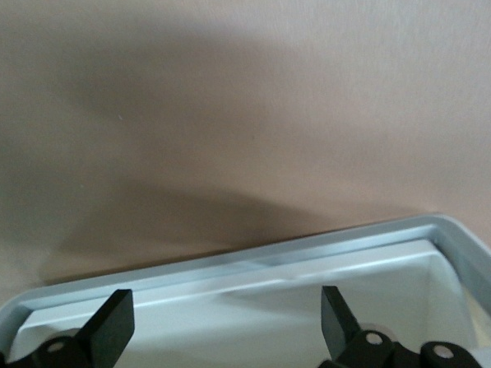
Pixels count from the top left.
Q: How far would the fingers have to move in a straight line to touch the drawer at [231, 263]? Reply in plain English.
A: I'd put it at 1.0 in.
